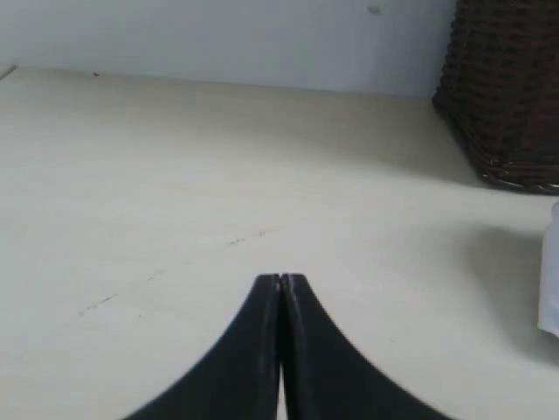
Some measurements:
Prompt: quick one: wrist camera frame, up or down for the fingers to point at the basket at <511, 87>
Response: Up

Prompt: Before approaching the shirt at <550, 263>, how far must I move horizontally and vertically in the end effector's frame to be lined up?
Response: 21.1 cm to the right, then 10.0 cm down

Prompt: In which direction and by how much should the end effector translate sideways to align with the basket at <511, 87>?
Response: 24.2 cm to the right

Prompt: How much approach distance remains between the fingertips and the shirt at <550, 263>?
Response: ~19.6 cm

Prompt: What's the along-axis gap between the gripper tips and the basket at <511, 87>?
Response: ~36.2 cm

